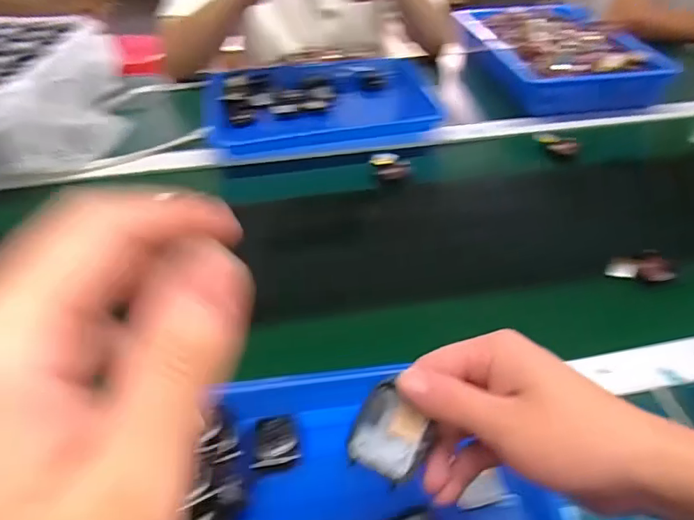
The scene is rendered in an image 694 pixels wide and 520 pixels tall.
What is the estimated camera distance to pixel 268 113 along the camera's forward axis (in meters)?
0.771

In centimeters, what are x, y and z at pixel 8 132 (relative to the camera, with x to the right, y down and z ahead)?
(-39.5, -14.9, 64.0)

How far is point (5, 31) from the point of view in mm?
788

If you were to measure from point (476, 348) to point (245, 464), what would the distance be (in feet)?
0.700

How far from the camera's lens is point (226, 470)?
379 mm

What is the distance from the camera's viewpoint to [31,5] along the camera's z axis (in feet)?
5.442

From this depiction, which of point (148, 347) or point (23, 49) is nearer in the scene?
point (148, 347)

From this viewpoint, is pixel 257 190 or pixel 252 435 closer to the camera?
pixel 252 435

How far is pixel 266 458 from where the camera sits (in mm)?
387

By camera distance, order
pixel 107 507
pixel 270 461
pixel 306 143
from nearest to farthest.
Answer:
1. pixel 107 507
2. pixel 270 461
3. pixel 306 143

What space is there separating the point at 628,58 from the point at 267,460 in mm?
786

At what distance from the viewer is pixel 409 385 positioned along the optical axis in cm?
25.8

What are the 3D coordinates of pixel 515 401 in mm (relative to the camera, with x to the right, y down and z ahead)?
(78, 65, 235)

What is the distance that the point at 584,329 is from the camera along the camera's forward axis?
3.018 ft

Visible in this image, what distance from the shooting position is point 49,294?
12.2 cm

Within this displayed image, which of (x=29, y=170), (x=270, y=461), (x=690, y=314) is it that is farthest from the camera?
(x=690, y=314)

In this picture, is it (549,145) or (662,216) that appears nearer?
(549,145)

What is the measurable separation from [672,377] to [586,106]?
514 millimetres

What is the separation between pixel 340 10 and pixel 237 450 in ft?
2.708

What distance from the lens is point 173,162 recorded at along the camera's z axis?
691mm

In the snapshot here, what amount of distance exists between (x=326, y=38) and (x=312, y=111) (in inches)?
11.31

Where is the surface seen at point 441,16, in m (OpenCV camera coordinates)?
(0.167, -0.429, 0.906)

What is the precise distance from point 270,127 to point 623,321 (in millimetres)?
701
